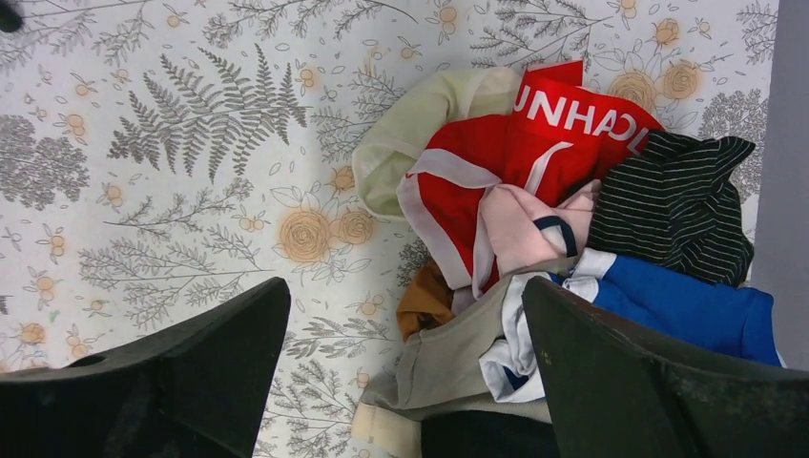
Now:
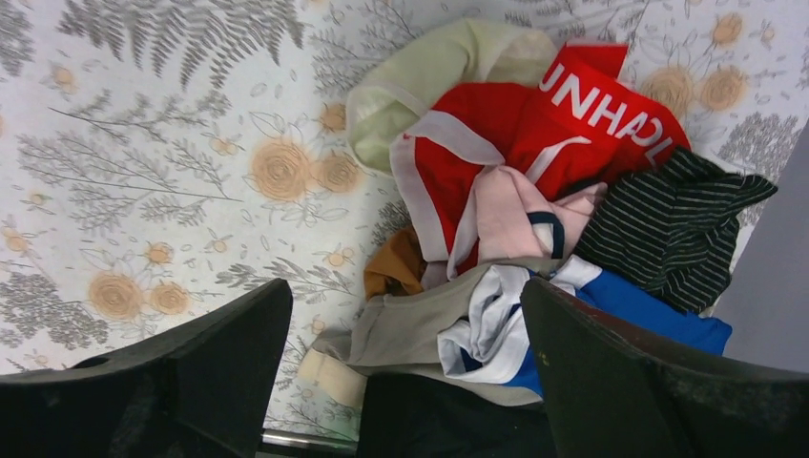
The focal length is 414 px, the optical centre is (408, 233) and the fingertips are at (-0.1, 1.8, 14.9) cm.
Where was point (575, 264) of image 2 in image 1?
[590, 256]
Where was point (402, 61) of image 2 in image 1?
[392, 117]
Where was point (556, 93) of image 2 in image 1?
[529, 110]
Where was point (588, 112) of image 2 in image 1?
[562, 118]
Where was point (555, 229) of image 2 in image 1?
[563, 230]
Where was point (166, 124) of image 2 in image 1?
[200, 215]
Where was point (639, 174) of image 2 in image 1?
[624, 160]
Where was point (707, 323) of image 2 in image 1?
[742, 294]
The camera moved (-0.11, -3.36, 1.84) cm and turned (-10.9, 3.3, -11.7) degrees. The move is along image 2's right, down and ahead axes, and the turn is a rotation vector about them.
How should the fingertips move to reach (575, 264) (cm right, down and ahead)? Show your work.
Match in image 1: (590, 256)
Lens distortion: small
With the camera's turn undone = (590, 256) rotated by (10.9, -3.3, 11.7) degrees = (562, 211)
Parallax in y = 211 - 264 = -53 px
Pixels from centre = 211 - 233 = -22 px
Depth = (focal length · move down - pixels from centre · move ahead) / parallax = (414 · (-3.36) - (-22) · 1.84) / (-53) = (-1391.04 - (-40.48)) / (-53) = -1350.56 / (-53) = 25.5 cm
Right of the camera = (x - centre x) · depth / focal length = (575 - 408) · 25.5 / 414 = 10.3 cm
Down from the camera = (y - centre y) · depth / focal length = (264 - 233) · 25.5 / 414 = 1.9 cm
Offset = (right, down, depth) - fingertips = (10.3, 1.9, 25.5) - (-0.1, 1.8, 14.9) = (10.4, 0.1, 10.6) cm
Would the fingertips close on that exact spot? no
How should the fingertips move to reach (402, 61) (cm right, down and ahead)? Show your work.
Match in image 1: (392, 117)
Lens distortion: small
With the camera's turn undone = (392, 117) rotated by (10.9, -3.3, 11.7) degrees = (400, 23)
Parallax in y = 23 - 61 = -38 px
Pixels from centre = 23 - 233 = -210 px
Depth = (focal length · move down - pixels from centre · move ahead) / parallax = (414 · (-3.36) - (-210) · 1.84) / (-38) = (-1391.04 - (-386.4)) / (-38) = -1004.64 / (-38) = 26.4 cm
Right of the camera = (x - centre x) · depth / focal length = (402 - 408) · 26.4 / 414 = -0.4 cm
Down from the camera = (y - centre y) · depth / focal length = (61 - 233) · 26.4 / 414 = -11.0 cm
Offset = (right, down, depth) - fingertips = (-0.4, -11.0, 26.4) - (-0.1, 1.8, 14.9) = (-0.3, -12.8, 11.5) cm
Would the fingertips close on that exact spot? no
